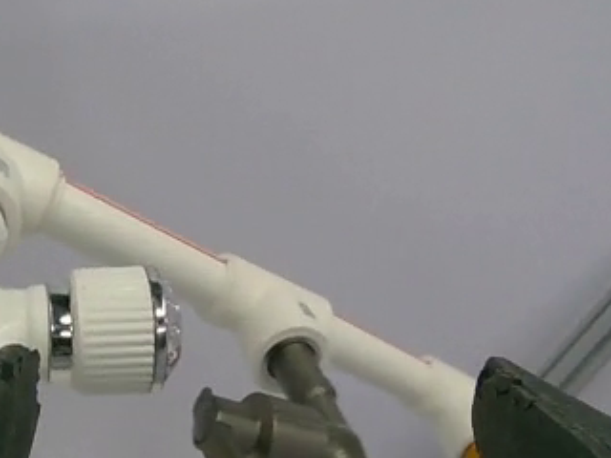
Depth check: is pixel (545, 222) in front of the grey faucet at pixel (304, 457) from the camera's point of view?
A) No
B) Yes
A
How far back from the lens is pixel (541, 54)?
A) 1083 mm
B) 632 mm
B
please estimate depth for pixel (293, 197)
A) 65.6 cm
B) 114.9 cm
A
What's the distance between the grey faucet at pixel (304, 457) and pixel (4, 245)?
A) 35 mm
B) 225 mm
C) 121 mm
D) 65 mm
C
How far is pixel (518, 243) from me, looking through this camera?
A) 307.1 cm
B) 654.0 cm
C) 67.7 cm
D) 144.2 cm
C
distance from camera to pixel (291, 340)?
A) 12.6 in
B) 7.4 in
A
